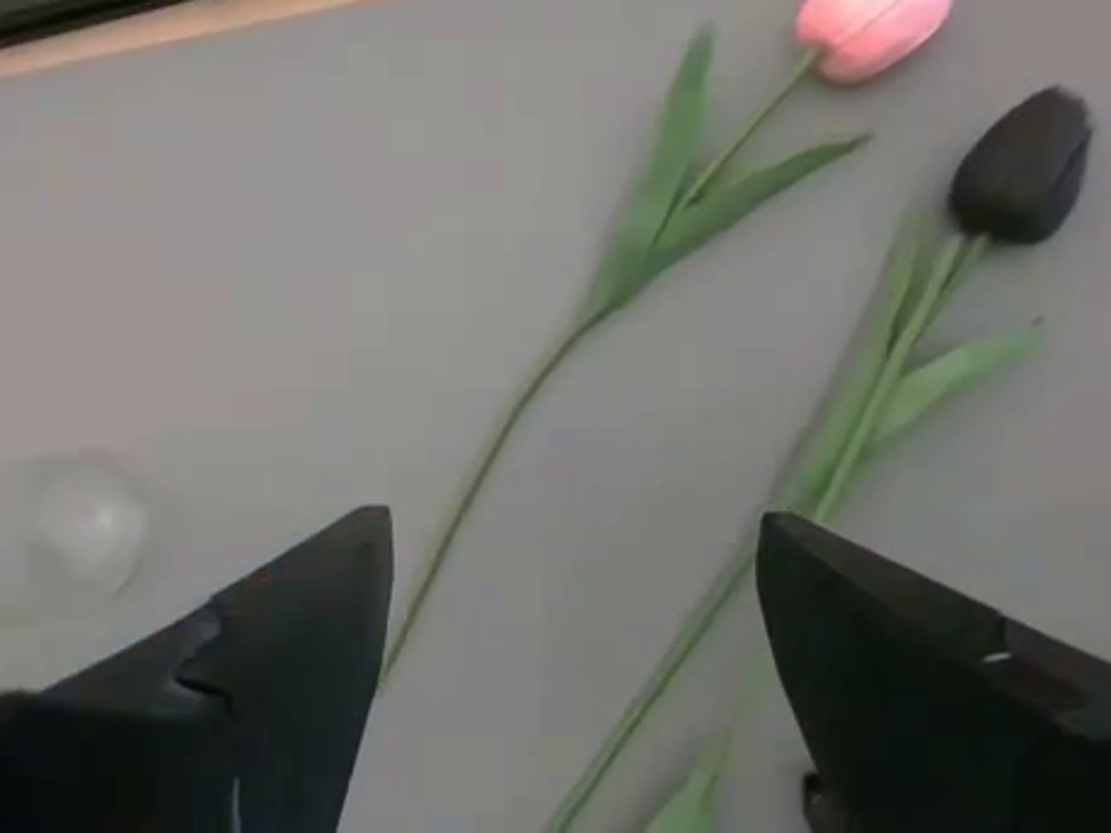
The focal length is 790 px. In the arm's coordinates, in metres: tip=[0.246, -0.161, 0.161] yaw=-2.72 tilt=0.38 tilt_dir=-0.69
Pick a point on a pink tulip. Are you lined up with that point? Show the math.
Pink tulip: pixel (879, 13)
Spot straight below the gripper: (619, 444)
Gap right in the image ≈ 0.082 m
Gap up in the image ≈ 0.142 m
Image right, in the arm's axes = (cos(yaw), sin(yaw)) = (cos(-2.72), sin(-2.72)) = (-0.912, -0.409)
Image up, in the arm's axes = (-sin(yaw), cos(yaw)) = (0.409, -0.912)
Move = gap right × image right + gap up × image up = 0.082 × (-0.912, -0.409) + 0.142 × (0.409, -0.912) = (-0.017, -0.163) m
Goal = tip + move = (0.246, -0.161) + (-0.017, -0.163) = (0.229, -0.324) m
Distance to move = √((-0.017)² + (-0.163)²) = 0.164 m
Lined up (within 0.02 m)? 0.164 ≥ 0.02, so no
